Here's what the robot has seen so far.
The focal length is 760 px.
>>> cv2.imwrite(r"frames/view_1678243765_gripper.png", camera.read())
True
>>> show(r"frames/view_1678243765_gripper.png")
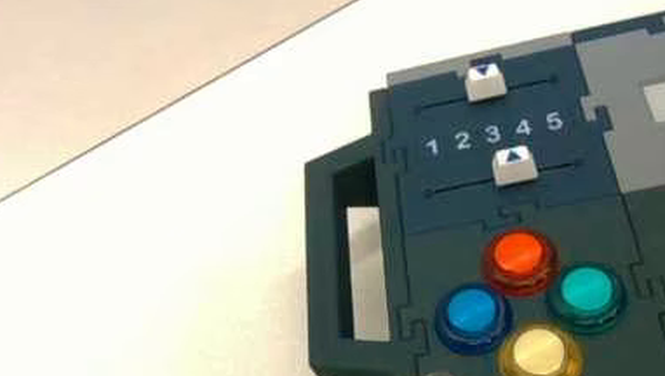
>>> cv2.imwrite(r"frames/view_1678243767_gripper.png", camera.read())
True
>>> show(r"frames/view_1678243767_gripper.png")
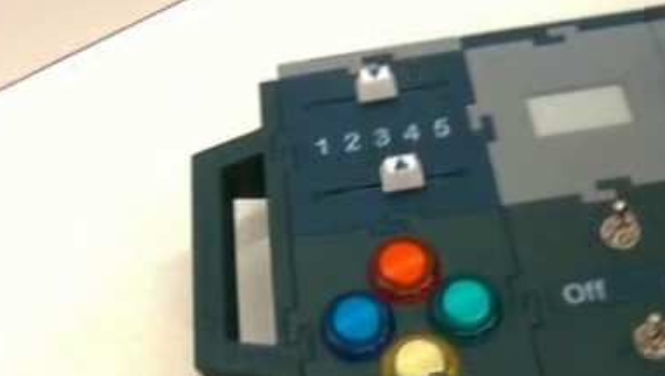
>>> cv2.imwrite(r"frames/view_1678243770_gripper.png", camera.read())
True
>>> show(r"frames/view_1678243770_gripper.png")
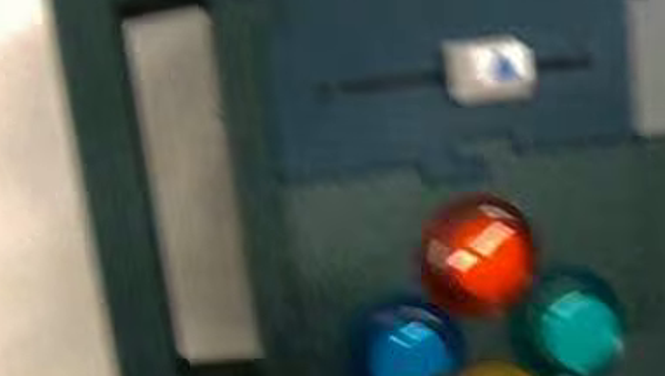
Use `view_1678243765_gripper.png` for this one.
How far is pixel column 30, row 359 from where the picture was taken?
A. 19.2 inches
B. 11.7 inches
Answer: A
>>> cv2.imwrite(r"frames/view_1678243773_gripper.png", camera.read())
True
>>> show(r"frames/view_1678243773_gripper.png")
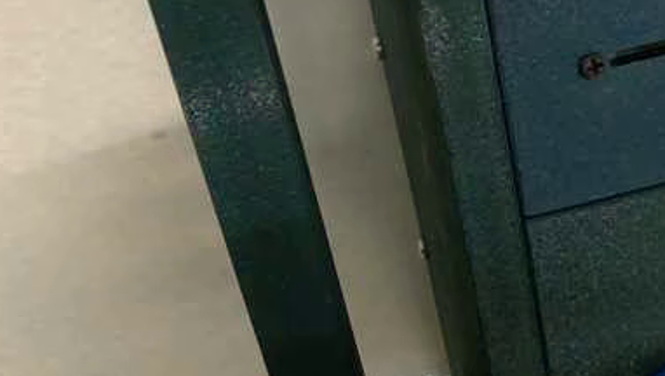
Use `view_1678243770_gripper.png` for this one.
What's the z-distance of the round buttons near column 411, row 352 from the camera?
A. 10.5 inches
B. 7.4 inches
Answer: B
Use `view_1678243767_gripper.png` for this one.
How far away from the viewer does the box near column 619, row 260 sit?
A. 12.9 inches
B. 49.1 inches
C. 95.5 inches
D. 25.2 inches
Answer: A
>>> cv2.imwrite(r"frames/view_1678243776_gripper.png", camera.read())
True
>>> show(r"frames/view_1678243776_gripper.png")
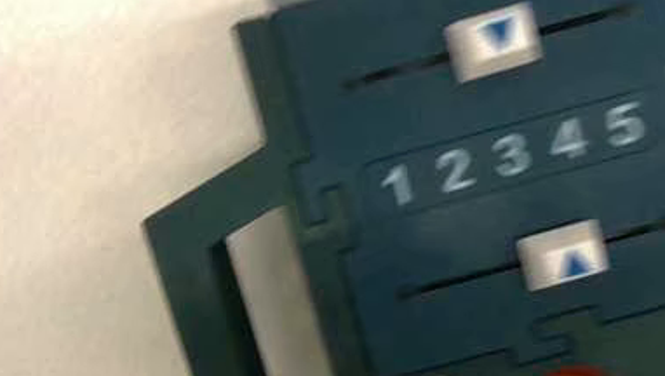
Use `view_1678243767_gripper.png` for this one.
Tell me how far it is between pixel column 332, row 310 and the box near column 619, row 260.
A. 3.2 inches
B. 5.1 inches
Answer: B
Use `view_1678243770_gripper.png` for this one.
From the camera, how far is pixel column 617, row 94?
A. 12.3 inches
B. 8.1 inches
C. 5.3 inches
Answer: B
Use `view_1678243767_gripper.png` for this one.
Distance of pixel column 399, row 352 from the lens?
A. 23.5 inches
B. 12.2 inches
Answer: B
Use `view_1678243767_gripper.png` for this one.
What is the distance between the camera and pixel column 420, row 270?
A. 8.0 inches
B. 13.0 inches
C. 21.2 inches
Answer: B
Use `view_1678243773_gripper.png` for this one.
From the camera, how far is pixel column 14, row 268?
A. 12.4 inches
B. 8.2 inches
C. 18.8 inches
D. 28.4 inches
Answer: B
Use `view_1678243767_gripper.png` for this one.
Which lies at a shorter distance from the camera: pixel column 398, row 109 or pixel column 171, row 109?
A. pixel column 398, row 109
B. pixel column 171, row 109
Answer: A
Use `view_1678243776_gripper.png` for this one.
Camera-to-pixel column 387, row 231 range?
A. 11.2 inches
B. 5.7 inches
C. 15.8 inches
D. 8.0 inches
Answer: D
